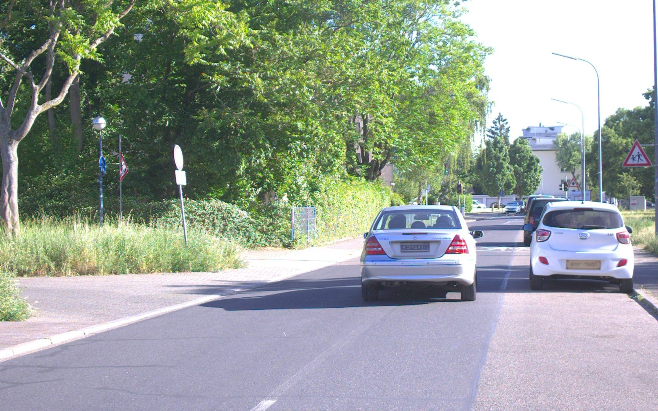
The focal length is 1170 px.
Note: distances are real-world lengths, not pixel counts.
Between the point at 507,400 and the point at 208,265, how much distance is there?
1813 cm

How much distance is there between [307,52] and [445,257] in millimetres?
21659

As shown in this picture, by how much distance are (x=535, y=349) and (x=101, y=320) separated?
7.15 m

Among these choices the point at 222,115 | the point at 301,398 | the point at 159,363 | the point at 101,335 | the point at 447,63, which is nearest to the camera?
the point at 301,398

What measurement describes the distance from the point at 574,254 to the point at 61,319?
8.17 meters

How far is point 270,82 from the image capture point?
33.7 metres

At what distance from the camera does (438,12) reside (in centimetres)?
5982

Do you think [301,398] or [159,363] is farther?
[159,363]

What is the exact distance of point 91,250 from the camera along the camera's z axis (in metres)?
26.4

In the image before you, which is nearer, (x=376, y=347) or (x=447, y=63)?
(x=376, y=347)

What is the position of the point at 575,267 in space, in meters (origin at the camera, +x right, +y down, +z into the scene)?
(3.97, 1.05, 18.79)

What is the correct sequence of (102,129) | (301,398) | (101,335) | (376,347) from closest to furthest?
(301,398) → (376,347) → (101,335) → (102,129)

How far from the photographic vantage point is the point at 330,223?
139 ft

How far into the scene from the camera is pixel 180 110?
3681cm

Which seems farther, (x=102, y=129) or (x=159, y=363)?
(x=102, y=129)

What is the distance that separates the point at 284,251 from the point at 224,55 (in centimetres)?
647

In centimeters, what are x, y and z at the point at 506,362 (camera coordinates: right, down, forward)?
(168, 151, 1104)

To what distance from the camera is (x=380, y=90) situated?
3530 cm

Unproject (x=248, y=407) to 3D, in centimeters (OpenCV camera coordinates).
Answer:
(-58, 152, 874)

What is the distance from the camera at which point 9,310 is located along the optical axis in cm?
1539

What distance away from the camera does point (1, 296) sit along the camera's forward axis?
15.9 metres

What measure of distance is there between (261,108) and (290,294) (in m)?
15.6

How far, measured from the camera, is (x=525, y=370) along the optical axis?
1054cm
